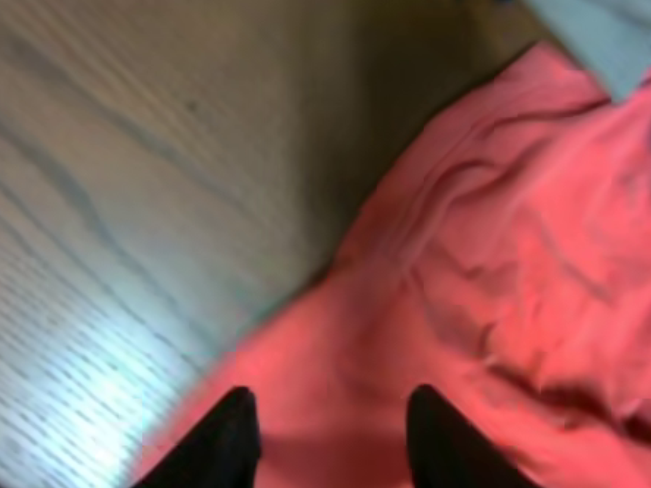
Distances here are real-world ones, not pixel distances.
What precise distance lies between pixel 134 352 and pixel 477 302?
0.679ft

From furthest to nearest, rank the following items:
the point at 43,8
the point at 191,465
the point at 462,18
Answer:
the point at 462,18
the point at 43,8
the point at 191,465

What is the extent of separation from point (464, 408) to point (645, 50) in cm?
25.2

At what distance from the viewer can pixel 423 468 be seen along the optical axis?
84 mm

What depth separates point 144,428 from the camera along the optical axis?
269 millimetres

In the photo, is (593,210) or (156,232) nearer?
(156,232)

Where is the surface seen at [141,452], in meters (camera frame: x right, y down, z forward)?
(-0.104, 0.117, 0.269)

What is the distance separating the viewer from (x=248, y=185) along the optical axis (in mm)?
275

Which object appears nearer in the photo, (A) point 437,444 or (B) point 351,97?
(A) point 437,444

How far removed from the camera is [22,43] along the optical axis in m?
0.251

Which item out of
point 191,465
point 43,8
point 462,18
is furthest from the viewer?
point 462,18

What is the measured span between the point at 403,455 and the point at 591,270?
17.3 cm

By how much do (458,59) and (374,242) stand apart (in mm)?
127

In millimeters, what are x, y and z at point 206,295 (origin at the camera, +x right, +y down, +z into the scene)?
(-68, 29, 273)

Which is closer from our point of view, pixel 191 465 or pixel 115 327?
pixel 191 465

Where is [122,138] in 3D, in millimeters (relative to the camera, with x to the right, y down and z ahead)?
(-111, -58, 262)

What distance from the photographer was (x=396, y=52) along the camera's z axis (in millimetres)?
288

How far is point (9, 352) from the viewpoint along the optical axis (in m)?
0.255

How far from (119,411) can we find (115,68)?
189 millimetres

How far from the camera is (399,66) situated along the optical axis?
0.289 metres

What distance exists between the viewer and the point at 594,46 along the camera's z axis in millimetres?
292

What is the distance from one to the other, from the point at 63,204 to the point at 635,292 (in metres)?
0.364

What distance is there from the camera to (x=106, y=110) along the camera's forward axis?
26.0cm
